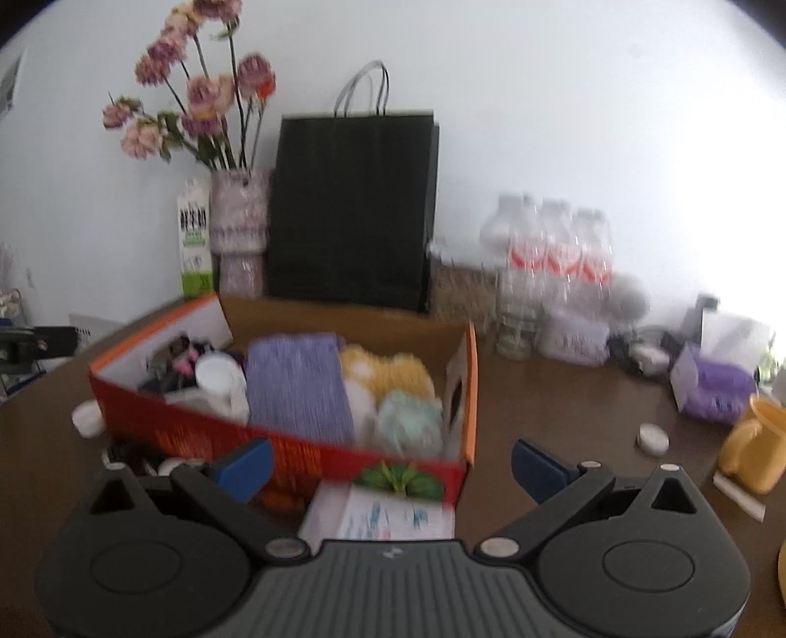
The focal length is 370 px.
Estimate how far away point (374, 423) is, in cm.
26.8
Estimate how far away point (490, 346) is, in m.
0.53
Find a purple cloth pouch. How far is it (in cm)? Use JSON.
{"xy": [293, 373], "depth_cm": 31.3}
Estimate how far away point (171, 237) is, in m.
0.72
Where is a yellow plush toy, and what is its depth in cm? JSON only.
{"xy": [405, 373], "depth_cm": 33.0}
